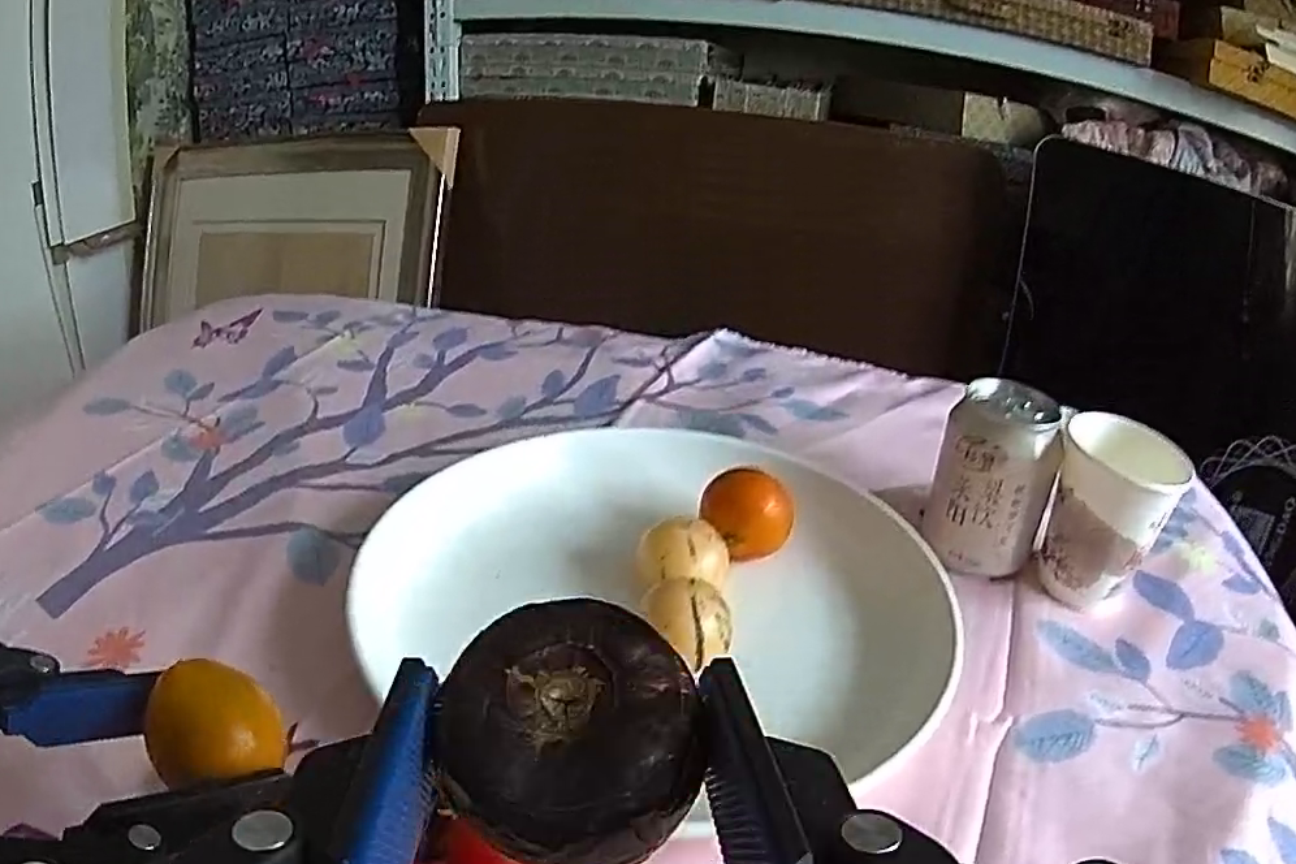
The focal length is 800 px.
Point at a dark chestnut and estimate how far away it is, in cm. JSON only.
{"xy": [567, 733], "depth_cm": 10.7}
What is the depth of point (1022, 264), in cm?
90.9
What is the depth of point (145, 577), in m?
0.37
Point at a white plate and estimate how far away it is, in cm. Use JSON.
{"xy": [850, 622], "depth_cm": 34.3}
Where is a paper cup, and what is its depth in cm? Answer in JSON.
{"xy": [1124, 475], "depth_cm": 30.6}
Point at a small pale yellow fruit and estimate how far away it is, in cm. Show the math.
Location: (683, 610)
Opposite edges: (662, 583), (727, 652)
Span in the image = √((727 − 662)² + (652 − 583)²) = 95 px
Real span ≈ 3.8 cm
Distance = focal length × real span / span in the image = 800 × 3.8 / 95 = 32.0 cm
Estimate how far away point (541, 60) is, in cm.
114.6
